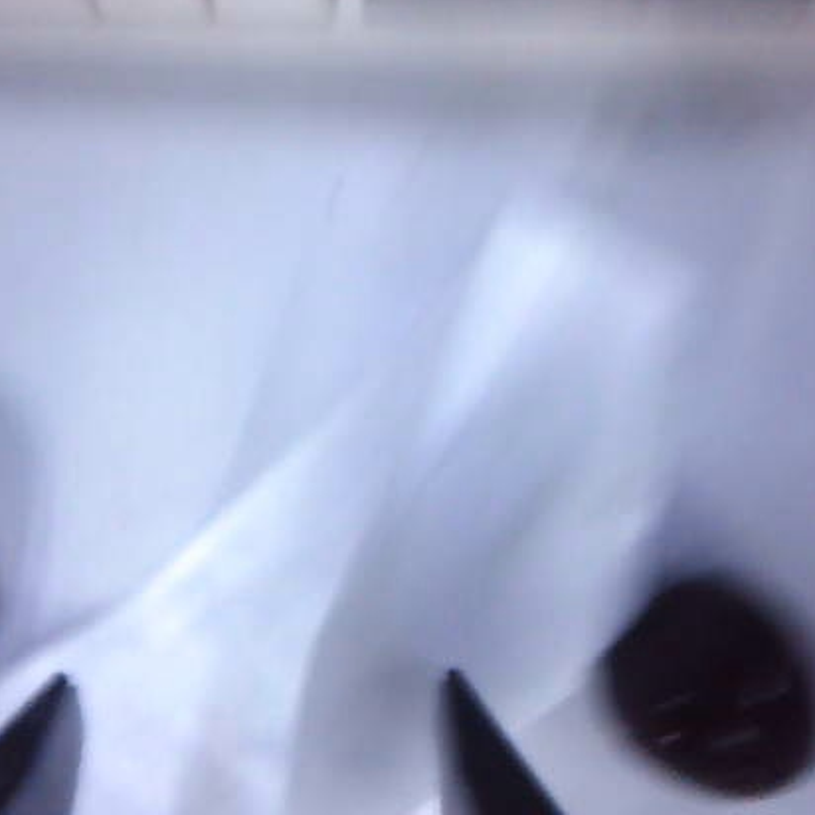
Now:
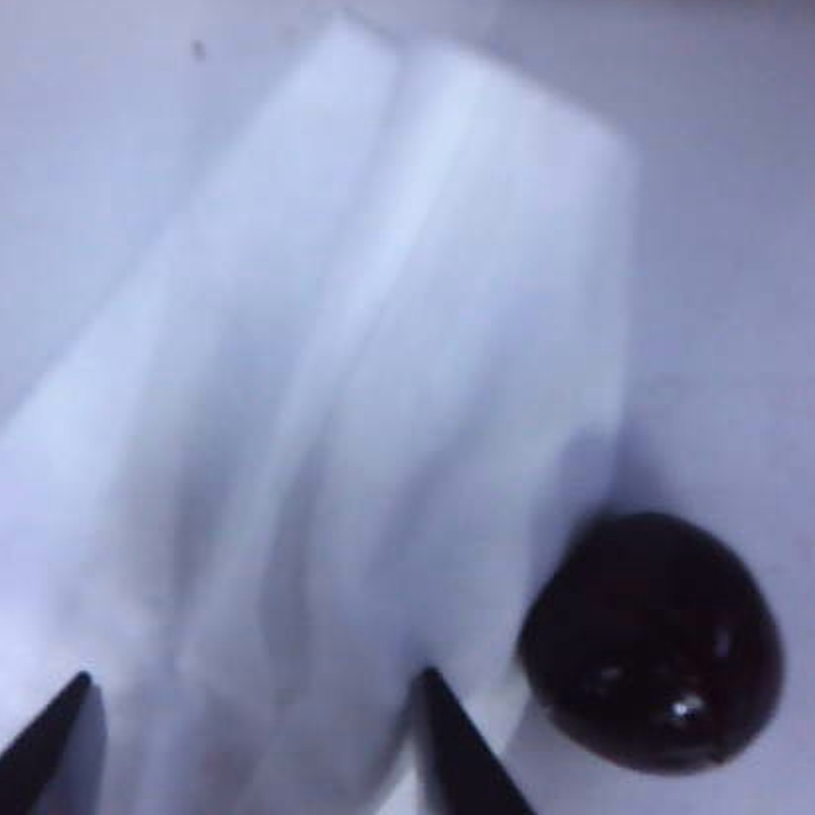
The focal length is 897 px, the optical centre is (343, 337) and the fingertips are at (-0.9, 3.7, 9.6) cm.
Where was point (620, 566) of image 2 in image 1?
[680, 616]
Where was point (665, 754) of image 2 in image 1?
[716, 777]
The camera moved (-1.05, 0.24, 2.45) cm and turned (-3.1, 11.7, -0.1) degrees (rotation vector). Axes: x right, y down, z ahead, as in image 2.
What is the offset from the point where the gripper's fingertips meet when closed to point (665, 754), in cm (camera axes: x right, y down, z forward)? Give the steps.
In image 1: (716, 777)
Lens distortion: small
With the camera's turn undone = (716, 777) rotated by (3.1, -11.7, 0.1) degrees = (509, 695)
Disparity in x = 509 - 665 = -156 px
Pixels from centre = 509 - 343 = 166 px
Depth = (focal length * move right - pixels from centre * move ahead) / disparity = (897 * (-1.05) - 166 * 2.45) / (-156) = (-941.85 - 406.7) / (-156) = -1348.55 / (-156) = 8.6 cm
Right of the camera = (x - centre x) * depth / focal length = (665 - 343) * 8.6 / 897 = 3.1 cm
Down from the camera = (y - centre y) * depth / focal length = (754 - 337) * 8.6 / 897 = 4.0 cm
From the fingertips = (right, down, depth) - fingertips = (3.1, 4.0, 8.6) - (-0.9, 3.7, 9.6) = (4.0, 0.3, -1.0) cm
Between the fingers? maybe
